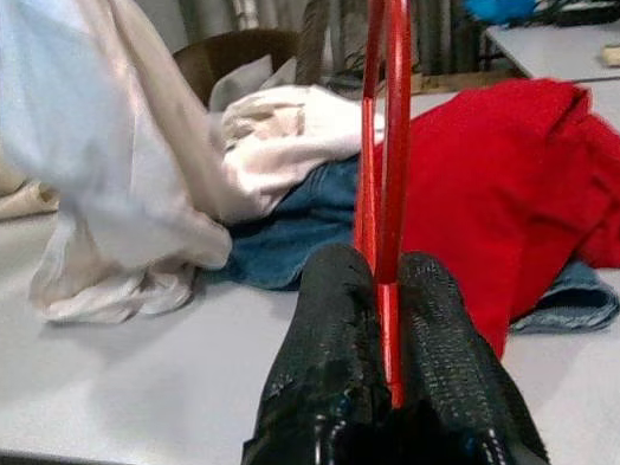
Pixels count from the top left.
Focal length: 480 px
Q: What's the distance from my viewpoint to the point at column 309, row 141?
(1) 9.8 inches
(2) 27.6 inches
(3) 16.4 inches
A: 3
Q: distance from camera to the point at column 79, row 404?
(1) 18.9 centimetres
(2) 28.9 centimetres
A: 2
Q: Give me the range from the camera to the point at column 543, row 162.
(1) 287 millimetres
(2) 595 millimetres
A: 1
